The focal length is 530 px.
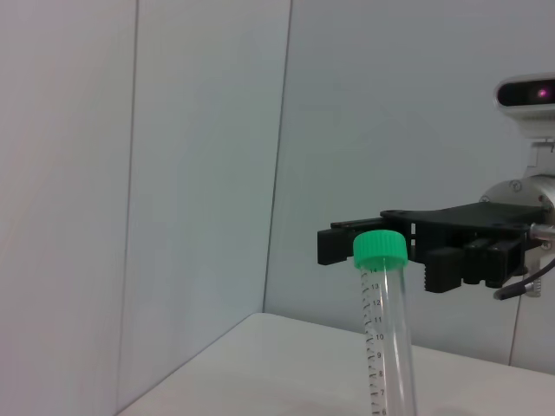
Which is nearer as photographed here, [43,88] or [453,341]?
[43,88]

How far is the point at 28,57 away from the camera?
0.363 m

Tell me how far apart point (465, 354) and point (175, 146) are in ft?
1.762

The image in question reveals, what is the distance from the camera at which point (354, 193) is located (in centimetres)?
81.0

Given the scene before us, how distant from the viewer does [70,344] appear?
0.451m

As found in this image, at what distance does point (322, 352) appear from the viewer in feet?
2.420

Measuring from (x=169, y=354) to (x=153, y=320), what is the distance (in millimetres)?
66

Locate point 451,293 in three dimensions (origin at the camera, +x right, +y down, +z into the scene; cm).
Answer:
(26.4, 12.3, 78.5)

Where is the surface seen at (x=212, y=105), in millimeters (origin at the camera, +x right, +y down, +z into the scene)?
(-69, -121, 611)

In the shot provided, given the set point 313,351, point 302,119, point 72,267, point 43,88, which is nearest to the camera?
point 43,88

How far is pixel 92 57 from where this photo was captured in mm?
420

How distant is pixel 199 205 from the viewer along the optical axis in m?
0.622

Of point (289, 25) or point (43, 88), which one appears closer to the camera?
point (43, 88)

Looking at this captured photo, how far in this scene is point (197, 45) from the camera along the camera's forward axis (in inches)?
22.17

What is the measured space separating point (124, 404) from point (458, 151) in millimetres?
543

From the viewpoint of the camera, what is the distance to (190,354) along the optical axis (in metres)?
0.661

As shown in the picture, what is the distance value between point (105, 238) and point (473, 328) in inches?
22.15

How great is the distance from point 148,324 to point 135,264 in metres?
0.079

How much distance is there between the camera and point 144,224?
52.3 cm

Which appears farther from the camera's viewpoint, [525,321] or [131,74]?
[525,321]

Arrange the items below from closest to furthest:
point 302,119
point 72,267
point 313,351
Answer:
point 72,267 < point 313,351 < point 302,119

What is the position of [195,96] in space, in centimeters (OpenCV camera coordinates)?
(-8.3, -12.4, 57.5)

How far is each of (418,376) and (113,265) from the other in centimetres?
42.9
